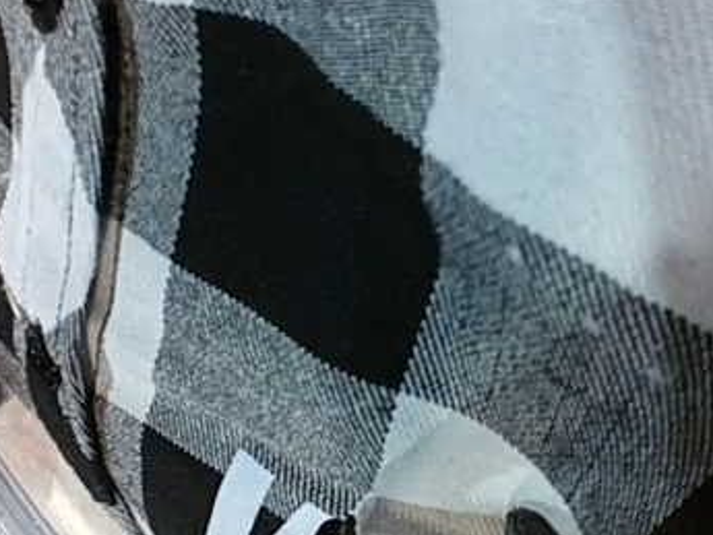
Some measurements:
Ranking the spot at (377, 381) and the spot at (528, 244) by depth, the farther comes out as the spot at (377, 381).
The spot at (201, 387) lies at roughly 10.6 cm from the camera.
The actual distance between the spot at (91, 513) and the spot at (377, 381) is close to 25.0 cm.
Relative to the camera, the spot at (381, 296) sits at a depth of 8.0 cm.
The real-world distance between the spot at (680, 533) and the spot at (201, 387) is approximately 7.1 cm.
